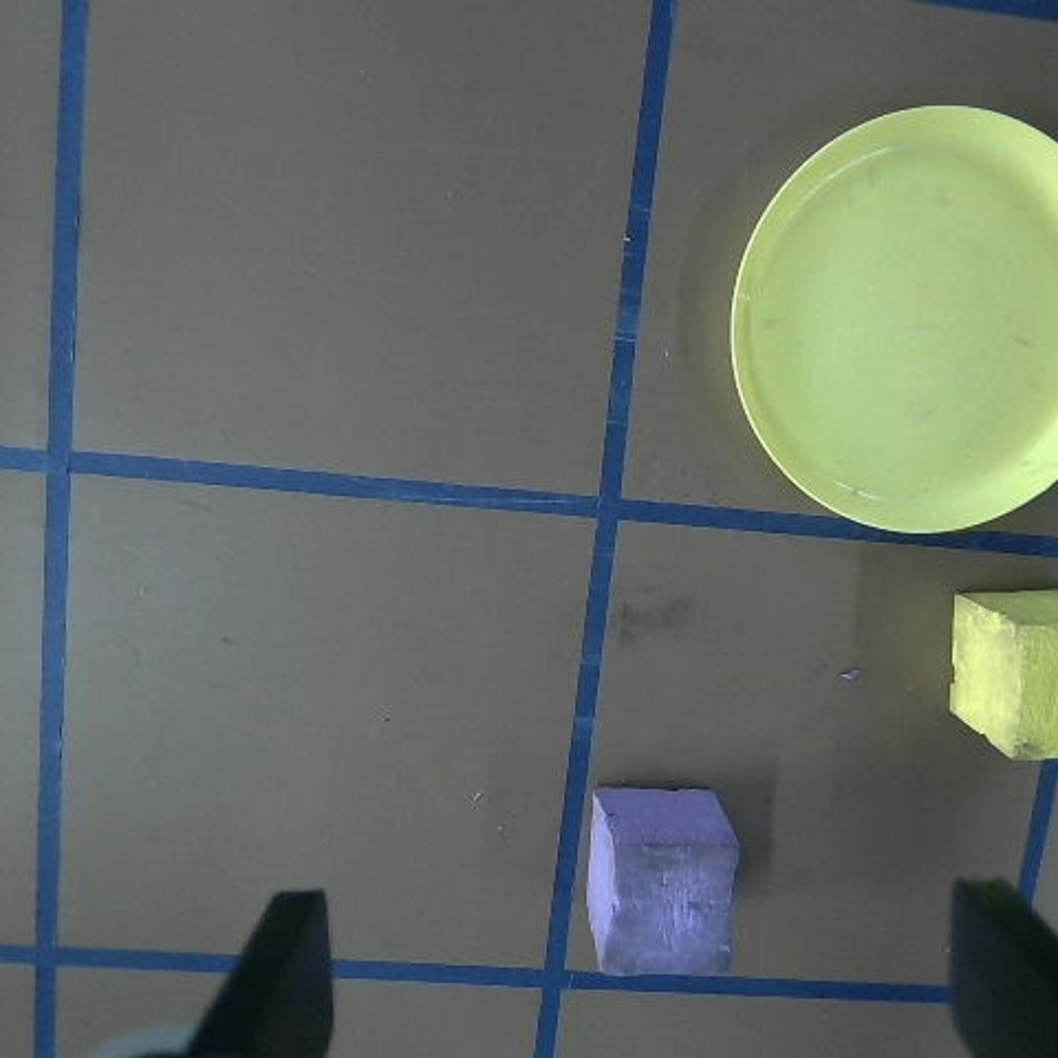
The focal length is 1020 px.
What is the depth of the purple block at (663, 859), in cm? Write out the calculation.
Physical size ≈ 8.0 cm
Edges: (663, 790), (663, 973)
Size in pixels = 973 - 790 = 183 px
Depth = focal length * physical size / size in pixels = 1020 * 8.0 / 183 = 44.6 cm
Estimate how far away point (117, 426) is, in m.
0.444
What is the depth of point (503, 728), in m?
0.483
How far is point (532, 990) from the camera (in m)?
0.509
